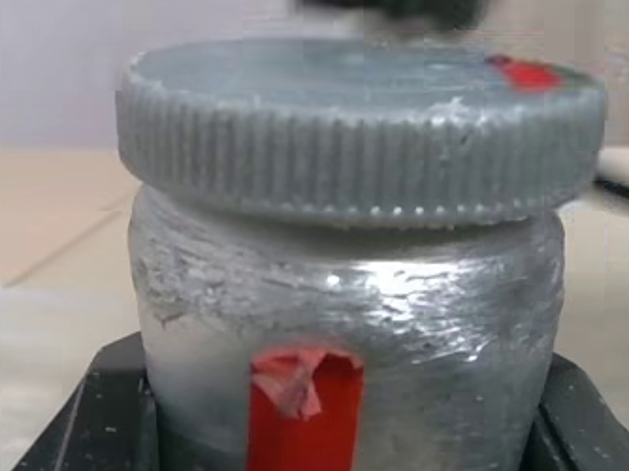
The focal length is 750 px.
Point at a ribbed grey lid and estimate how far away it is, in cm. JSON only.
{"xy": [349, 132], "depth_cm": 5.6}
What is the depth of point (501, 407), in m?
0.067
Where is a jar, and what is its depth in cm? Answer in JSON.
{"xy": [349, 198], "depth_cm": 5.7}
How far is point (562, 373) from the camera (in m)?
0.080
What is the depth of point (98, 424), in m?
0.071
